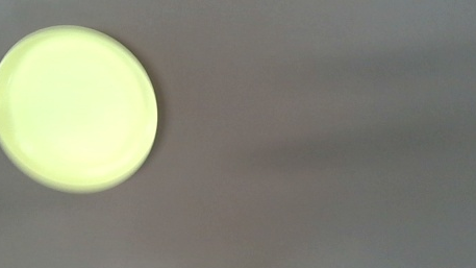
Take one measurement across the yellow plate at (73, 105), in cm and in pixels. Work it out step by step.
Physical size ≈ 19.0 cm
Edge pixels: (73, 26), (73, 191)
Size in pixels = 191 − 26 = 165 px
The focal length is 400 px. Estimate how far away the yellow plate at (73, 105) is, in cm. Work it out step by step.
Depth = focal length × physical size / size in pixels = 400 × 19.0 / 165 = 46.1 cm
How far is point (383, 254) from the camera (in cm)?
54.8
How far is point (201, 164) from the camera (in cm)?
49.0
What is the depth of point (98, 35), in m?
0.42
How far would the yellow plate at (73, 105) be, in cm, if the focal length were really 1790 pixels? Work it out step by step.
Depth = focal length × physical size / size in pixels = 1790 × 19.0 / 165 = 206.1 cm
